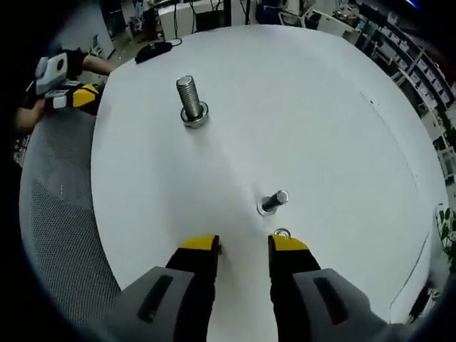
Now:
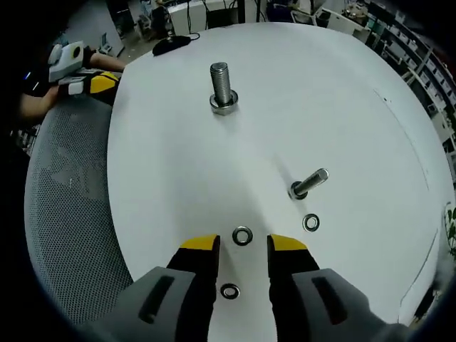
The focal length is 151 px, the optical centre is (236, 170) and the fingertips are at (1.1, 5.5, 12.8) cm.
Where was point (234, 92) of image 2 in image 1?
[204, 104]
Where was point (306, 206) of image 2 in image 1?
[276, 221]
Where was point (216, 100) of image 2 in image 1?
[186, 113]
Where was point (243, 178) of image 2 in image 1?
[213, 193]
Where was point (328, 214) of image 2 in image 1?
[303, 224]
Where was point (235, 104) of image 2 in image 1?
[206, 116]
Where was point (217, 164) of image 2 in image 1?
[188, 179]
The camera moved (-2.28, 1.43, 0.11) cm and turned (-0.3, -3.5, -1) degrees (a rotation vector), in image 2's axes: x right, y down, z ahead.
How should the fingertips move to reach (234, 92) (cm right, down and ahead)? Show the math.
Match in image 1: (204, 104)
Lens distortion: too large to triangulate
Depth ≈ 17.0 cm
Right of the camera ≈ -0.3 cm
Down from the camera ≈ -9.7 cm
From the fingertips = (right, down, depth) - fingertips = (-0.3, -9.7, 17.0) - (1.1, 5.5, 12.8) = (-1.4, -15.2, 4.2) cm
Between the fingers? no
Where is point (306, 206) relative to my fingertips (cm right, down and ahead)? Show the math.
Match in image 1: (276, 221)
Lens distortion: too large to triangulate
Depth ≈ 14.0 cm
Right of the camera ≈ 7.2 cm
Down from the camera ≈ 3.8 cm
From the fingertips = (right, down, depth) - fingertips = (7.2, 3.8, 14.0) - (1.1, 5.5, 12.8) = (6.1, -1.7, 1.2) cm
Between the fingers? no
